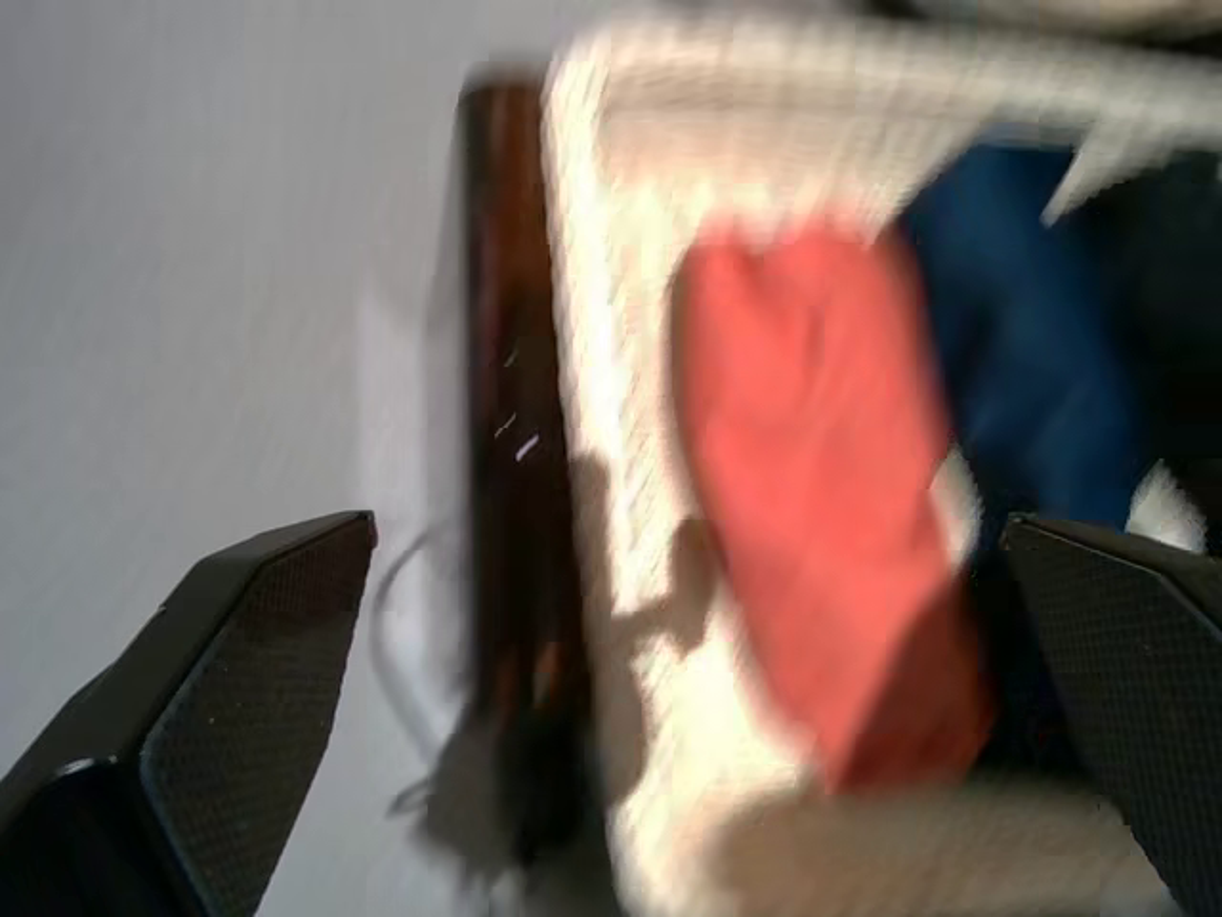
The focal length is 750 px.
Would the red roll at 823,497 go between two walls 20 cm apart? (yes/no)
Yes

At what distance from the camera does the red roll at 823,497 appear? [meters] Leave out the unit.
0.29

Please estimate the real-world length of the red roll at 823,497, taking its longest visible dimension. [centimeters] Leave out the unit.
23

